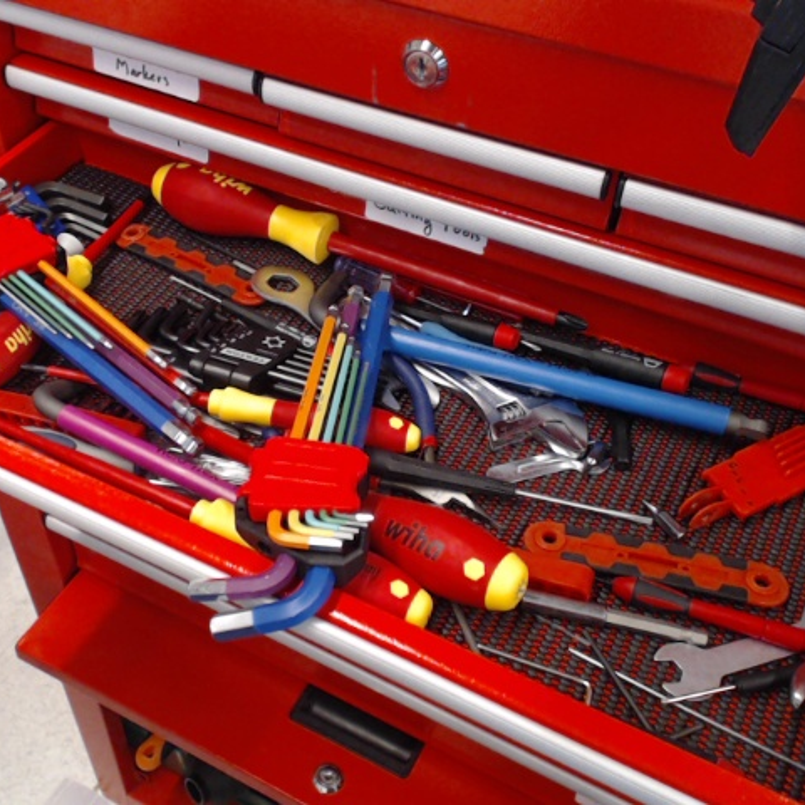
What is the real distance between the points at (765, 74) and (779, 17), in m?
0.016
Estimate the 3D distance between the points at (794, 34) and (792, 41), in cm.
0.2
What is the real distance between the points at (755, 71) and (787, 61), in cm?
0.9
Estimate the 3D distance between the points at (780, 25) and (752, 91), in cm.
2.0
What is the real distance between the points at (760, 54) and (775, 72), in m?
0.007
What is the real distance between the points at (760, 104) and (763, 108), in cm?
0.1
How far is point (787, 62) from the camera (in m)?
0.290
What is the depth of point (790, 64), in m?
0.289
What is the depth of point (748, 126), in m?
0.306
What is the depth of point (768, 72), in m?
0.293
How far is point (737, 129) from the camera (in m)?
0.308
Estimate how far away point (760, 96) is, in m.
0.299
